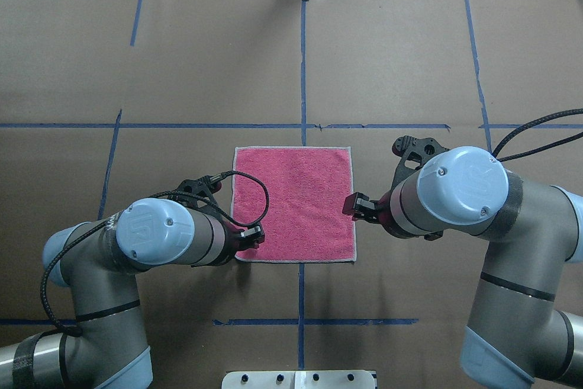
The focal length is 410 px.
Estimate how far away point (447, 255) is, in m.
0.80
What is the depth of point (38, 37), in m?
0.97
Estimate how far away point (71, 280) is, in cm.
50.6
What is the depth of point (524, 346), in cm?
41.1
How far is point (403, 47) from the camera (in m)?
0.98
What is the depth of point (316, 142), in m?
0.89
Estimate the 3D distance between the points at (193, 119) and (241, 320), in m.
0.43
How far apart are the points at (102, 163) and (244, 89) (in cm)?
33.7
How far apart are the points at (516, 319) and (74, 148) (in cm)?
86.5
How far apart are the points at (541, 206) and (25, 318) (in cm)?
85.6
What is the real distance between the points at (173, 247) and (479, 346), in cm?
35.0
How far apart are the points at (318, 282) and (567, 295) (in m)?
0.47
